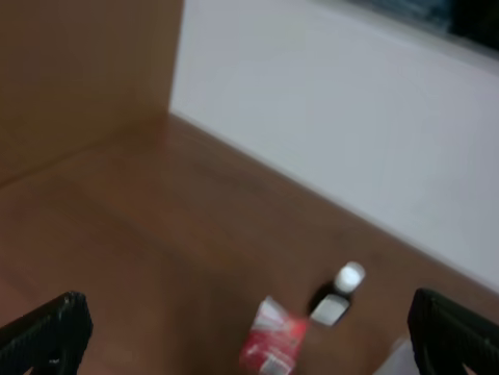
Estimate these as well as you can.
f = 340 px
Scanning the picture right to left like Arabic text, which would you reach first, the red packet at <270, 350> or the white cap at <350, 275>? the white cap
If the picture were mirrored horizontally, on which side of the white cap at <350, 275> would the red packet at <270, 350> show up, right or left? right
If the photo is trimmed a little at a time from the top, which of the white cap at <350, 275> or the red packet at <270, 350> gets cut off first? the white cap
